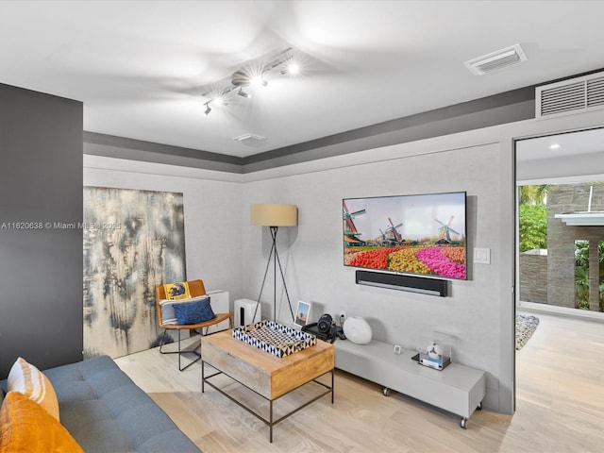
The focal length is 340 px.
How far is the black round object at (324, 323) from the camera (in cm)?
352.5
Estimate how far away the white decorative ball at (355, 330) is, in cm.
330.7
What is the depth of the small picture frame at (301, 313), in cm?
407.4
